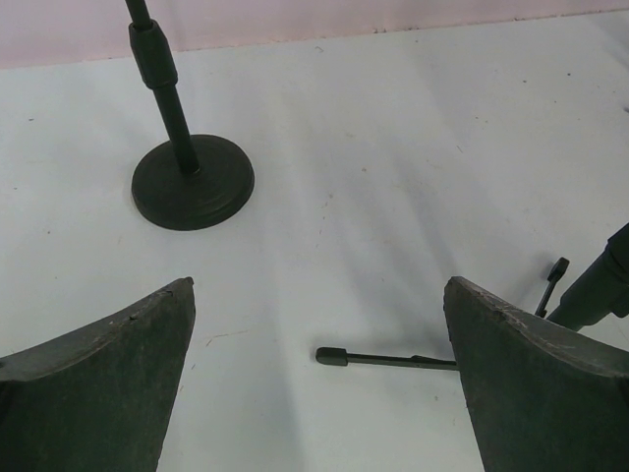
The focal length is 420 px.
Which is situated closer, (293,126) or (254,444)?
(254,444)

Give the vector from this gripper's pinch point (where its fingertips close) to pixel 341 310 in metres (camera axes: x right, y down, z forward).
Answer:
(0.019, 0.037, 0.171)

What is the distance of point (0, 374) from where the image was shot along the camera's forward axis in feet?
0.231

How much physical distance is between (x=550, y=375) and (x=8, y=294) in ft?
1.235

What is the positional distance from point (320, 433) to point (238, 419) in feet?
0.177

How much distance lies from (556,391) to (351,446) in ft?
0.701

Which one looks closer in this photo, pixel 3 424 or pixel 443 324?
pixel 3 424

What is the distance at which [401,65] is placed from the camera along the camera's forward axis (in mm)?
519

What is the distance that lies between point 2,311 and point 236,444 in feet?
0.679

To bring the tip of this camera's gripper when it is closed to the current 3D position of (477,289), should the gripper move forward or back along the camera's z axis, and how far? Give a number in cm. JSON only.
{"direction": "back", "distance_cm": 2.3}

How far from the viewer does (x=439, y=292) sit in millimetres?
328

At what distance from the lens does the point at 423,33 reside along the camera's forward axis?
56.4 centimetres

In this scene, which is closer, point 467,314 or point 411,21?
point 467,314

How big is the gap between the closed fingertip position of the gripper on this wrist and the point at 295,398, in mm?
160

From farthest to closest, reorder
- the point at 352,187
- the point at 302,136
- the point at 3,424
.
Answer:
the point at 302,136 > the point at 352,187 > the point at 3,424

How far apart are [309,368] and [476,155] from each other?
27.2 cm

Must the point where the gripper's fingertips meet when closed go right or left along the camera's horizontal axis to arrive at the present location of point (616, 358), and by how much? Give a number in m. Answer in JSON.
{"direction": "right", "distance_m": 0.055}

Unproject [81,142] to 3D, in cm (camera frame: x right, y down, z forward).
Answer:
(-23.7, -9.5, 43.3)

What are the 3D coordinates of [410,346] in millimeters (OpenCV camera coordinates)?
(69, 79, 302)

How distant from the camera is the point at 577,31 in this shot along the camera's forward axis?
570 mm

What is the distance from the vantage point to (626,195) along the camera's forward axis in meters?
0.389

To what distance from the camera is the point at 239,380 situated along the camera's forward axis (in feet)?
0.947

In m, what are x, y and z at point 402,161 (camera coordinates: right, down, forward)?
(0.087, -0.073, 0.416)

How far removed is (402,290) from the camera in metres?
0.330

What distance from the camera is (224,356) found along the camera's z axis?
0.299 meters

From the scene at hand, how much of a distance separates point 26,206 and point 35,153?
0.072m

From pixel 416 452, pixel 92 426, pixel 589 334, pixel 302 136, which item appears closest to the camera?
pixel 92 426
